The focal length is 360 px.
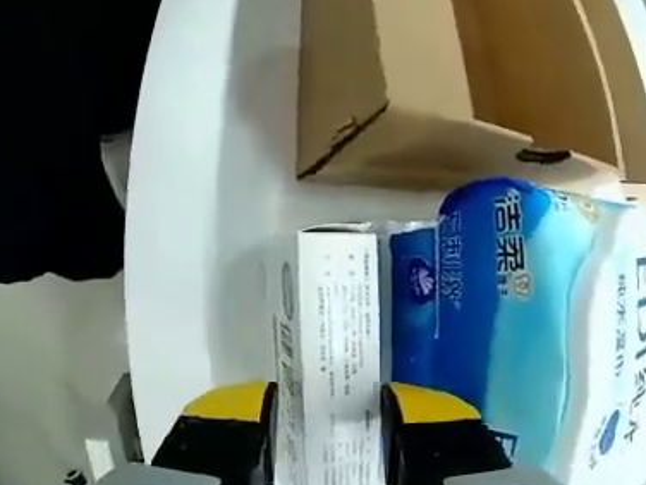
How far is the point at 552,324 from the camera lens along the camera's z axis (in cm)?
8.4

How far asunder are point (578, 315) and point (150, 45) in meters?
0.22

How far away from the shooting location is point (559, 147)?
19.1 centimetres

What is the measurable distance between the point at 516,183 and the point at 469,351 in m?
0.06

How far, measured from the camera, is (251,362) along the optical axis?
0.17 m

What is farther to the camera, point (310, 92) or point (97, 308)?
point (97, 308)

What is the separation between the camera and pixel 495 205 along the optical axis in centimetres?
9.9

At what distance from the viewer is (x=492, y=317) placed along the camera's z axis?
0.10 meters

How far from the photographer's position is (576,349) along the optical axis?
0.08 m

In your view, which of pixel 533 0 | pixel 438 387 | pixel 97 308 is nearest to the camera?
pixel 438 387

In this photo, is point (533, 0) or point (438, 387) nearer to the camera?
point (438, 387)

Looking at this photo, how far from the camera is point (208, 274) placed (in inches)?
6.35

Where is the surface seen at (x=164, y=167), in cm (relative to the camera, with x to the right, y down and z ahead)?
(-7.5, -3.5, 15.7)

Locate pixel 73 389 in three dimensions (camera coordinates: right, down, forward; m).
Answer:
(-0.644, 0.392, 0.721)

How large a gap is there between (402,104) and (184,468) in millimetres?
105

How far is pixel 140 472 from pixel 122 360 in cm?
88.9

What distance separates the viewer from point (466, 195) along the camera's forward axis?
11.0 centimetres

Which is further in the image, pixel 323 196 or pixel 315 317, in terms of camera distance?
pixel 323 196

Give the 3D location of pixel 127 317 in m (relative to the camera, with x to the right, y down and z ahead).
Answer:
(-0.089, 0.035, 0.147)

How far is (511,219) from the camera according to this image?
9.4 cm

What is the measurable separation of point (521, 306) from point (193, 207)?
140 mm

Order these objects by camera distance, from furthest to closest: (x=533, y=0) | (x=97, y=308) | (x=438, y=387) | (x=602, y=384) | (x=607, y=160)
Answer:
(x=97, y=308), (x=533, y=0), (x=607, y=160), (x=438, y=387), (x=602, y=384)

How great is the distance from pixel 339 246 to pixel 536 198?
60mm
